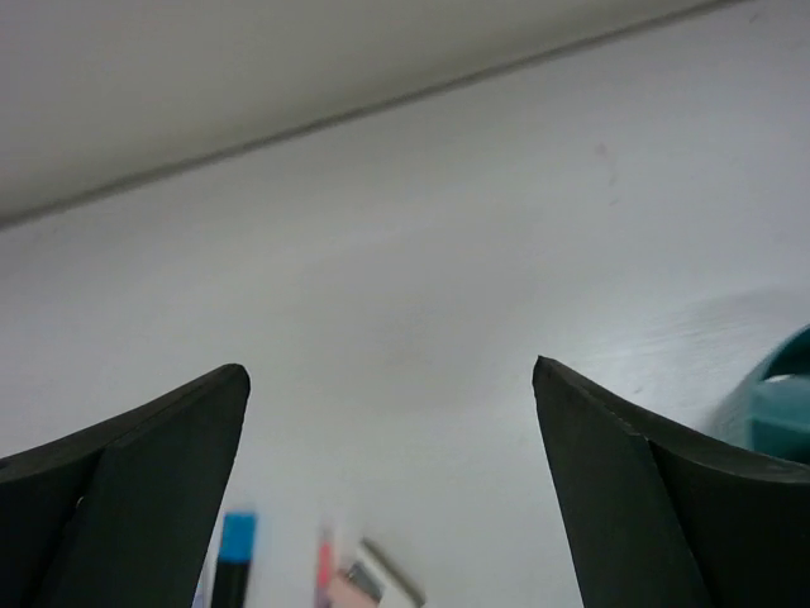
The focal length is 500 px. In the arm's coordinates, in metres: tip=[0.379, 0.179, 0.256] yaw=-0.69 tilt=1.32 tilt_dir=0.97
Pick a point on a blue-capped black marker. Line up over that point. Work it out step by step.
Blue-capped black marker: pixel (234, 556)
Going straight down, the gripper lands at: (506, 467)
Offset right in the picture ≈ -0.203 m
Offset up in the picture ≈ -0.057 m
Picture right, in the arm's axes = (cos(yaw), sin(yaw)) = (cos(-0.69), sin(-0.69)) = (0.771, -0.637)
Picture up, in the arm's axes = (-sin(yaw), cos(yaw)) = (0.637, 0.771)
Move = offset right × picture right + offset up × picture up = -0.203 × (0.771, -0.637) + (-0.057) × (0.637, 0.771) = (-0.193, 0.085) m
New position = tip + move = (0.379, 0.179) + (-0.193, 0.085) = (0.186, 0.264) m
Distance to move = √((-0.193)² + 0.085²) = 0.211 m
Already lined up (within 0.02 m)? 0.211 ≥ 0.02, so no
